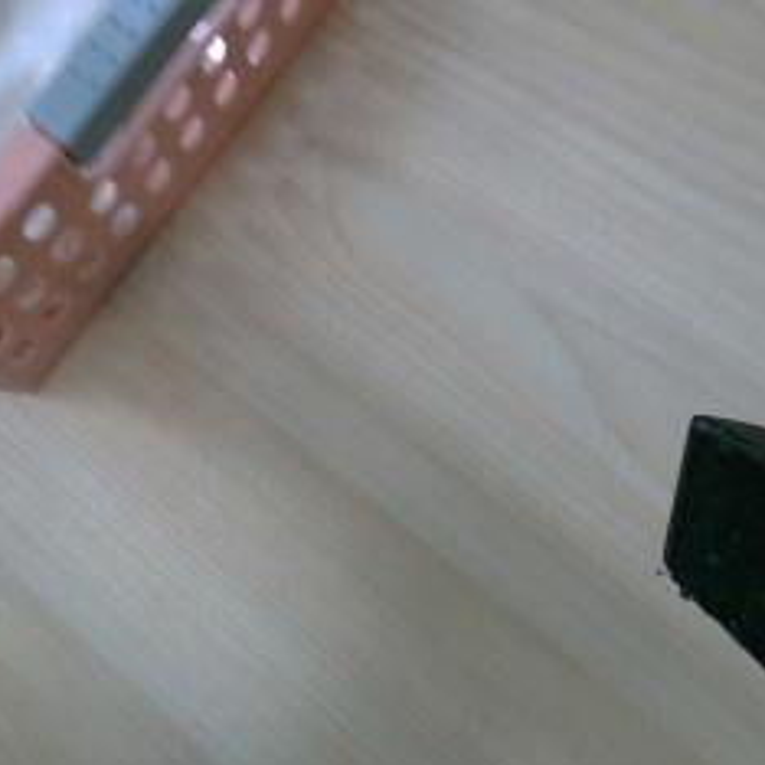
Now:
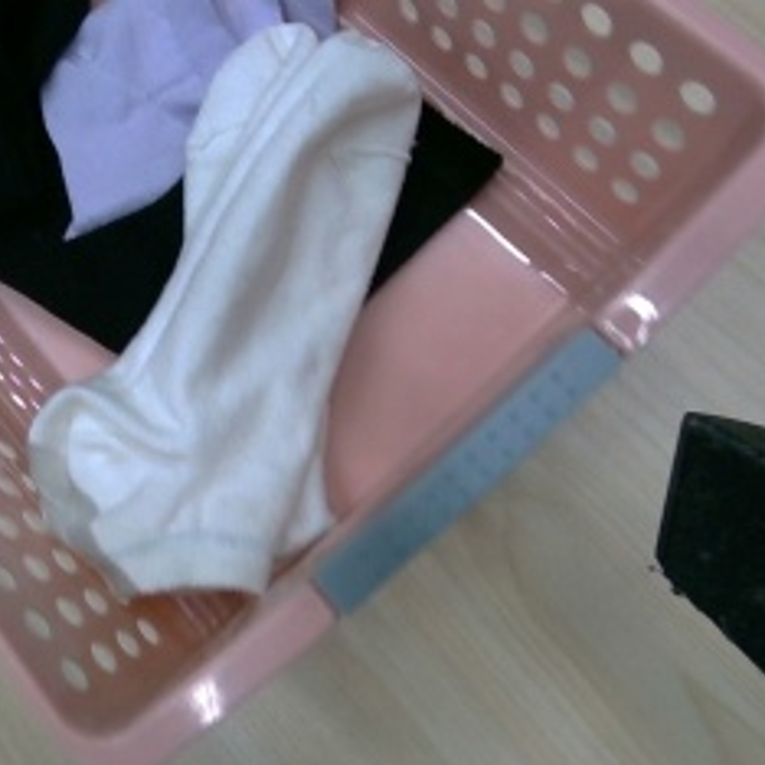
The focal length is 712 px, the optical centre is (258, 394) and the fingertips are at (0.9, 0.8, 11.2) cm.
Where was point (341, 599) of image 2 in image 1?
[60, 130]
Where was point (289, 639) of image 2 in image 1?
[5, 178]
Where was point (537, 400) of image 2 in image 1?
out of view
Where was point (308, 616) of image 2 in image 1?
[22, 148]
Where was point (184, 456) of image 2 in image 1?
out of view
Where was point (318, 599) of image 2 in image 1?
[29, 127]
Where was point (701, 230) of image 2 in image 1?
out of view
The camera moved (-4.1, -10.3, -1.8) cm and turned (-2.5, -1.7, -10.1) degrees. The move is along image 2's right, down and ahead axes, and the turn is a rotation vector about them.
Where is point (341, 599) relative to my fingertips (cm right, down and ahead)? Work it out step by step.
Same point in image 1: (60, 130)
Lens distortion: small
Corrected for the turn = (60, 130) rotated by (2.5, 1.7, 10.1) degrees = (132, 67)
Disparity in y = 67 − 599 = -532 px
Pixels from centre = 67 − 394 = -327 px
Depth = (focal length × move down − pixels from centre × move ahead) / disparity = (712 × (-10.3) − (-327) × (-1.8)) / (-532) = (-7333.6 − 588.6) / (-532) = -7922.2 / (-532) = 14.9 cm
Right of the camera = (x − centre x) × depth / focal length = (341 − 258) × 14.9 / 712 = 1.7 cm
Down from the camera = (y − centre y) × depth / focal length = (599 − 394) × 14.9 / 712 = 4.3 cm
From the fingertips = (right, down, depth) − fingertips = (1.7, 4.3, 14.9) − (0.9, 0.8, 11.2) = (0.8, 3.5, 3.7) cm
Is that point where the fingertips would close? no
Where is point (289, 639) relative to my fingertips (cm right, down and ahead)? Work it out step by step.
Same point in image 1: (5, 178)
Lens distortion: small
Corrected for the turn = (5, 178) rotated by (2.5, 1.7, 10.1) degrees = (69, 106)
Disparity in y = 106 − 639 = -533 px
Pixels from centre = 106 − 394 = -288 px
Depth = (focal length × move down − pixels from centre × move ahead) / disparity = (712 × (-10.3) − (-288) × (-1.8)) / (-533) = (-7333.6 − 518.4) / (-533) = -7852 / (-533) = 14.7 cm
Right of the camera = (x − centre x) × depth / focal length = (289 − 258) × 14.7 / 712 = 0.6 cm
Down from the camera = (y − centre y) × depth / focal length = (639 − 394) × 14.7 / 712 = 5.1 cm
From the fingertips = (right, down, depth) − fingertips = (0.6, 5.1, 14.7) − (0.9, 0.8, 11.2) = (-0.3, 4.3, 3.5) cm
Is that point where the fingertips would close? no
